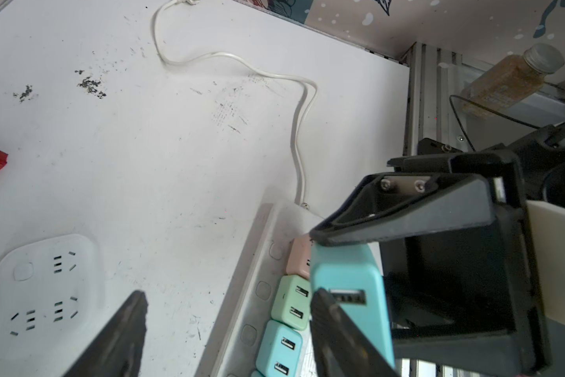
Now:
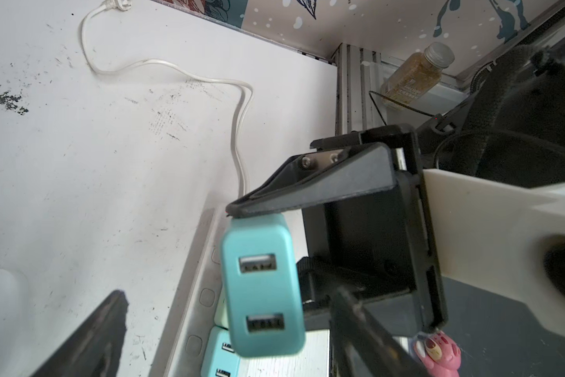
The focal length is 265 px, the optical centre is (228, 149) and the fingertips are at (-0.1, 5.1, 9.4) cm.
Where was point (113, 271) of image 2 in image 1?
[174, 251]
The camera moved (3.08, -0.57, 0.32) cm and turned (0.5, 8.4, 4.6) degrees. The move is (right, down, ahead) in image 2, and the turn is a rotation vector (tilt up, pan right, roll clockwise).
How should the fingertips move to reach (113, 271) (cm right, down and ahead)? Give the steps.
In image 1: (174, 251)
Lens distortion: small
Corrected for the turn = (174, 251) rotated by (-0.5, -8.4, -4.6) degrees = (141, 264)
Disparity in x = 141 − 113 = 28 px
Pixels from centre = 141 − 228 = -87 px
Depth = (focal length × move right − pixels from centre × move ahead) ÷ disparity = (265 × 3.08 − (-87) × 0.32) ÷ 28 = (816.2 − (-27.84)) ÷ 28 = 844.04 ÷ 28 = 30.1 cm
Right of the camera ≈ -13.1 cm
Down from the camera ≈ 13.0 cm
From the fingertips = (right, down, depth) − fingertips = (-13.1, 13.0, 30.1) − (-0.1, 5.1, 9.4) = (-13.0, 7.9, 20.7) cm
Would the fingertips close on that exact spot? no
